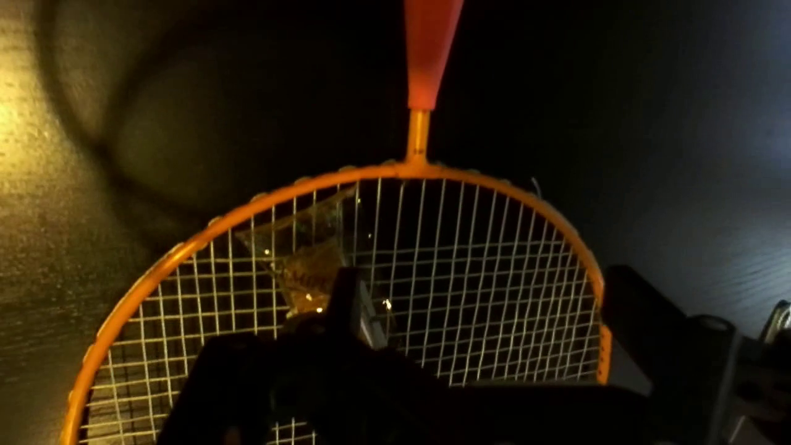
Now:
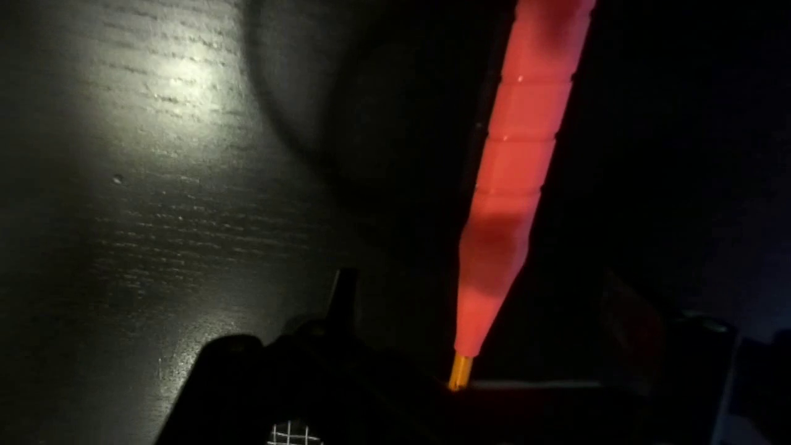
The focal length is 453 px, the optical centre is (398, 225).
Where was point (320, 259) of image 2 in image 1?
[239, 73]
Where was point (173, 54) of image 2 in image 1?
out of view
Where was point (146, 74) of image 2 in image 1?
out of view
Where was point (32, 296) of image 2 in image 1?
out of view
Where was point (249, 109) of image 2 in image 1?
out of view
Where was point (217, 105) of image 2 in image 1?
out of view
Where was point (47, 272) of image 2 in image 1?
out of view
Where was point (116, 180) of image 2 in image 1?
out of view
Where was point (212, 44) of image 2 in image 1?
out of view
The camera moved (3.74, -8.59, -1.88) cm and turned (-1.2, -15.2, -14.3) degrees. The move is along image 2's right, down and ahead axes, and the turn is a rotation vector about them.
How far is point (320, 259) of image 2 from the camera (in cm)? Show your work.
Match in image 1: (239, 73)
Lens distortion: small
Without the rotation = (239, 73) rotated by (1.2, 15.2, 14.3) degrees = (405, 51)
Shift in y = 51 - 259 = -208 px
Pixels from centre = 51 - 225 = -174 px
Depth = (focal length · move down - pixels from centre · move ahead) / shift = (453 · (-8.59) - (-174) · (-1.88)) / (-208) = (-3891.27 - 327.12) / (-208) = -4218.39 / (-208) = 20.3 cm
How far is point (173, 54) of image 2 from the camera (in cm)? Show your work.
Match in image 1: out of view, so can't triangulate
Depth by eye ≈ 17.0 cm
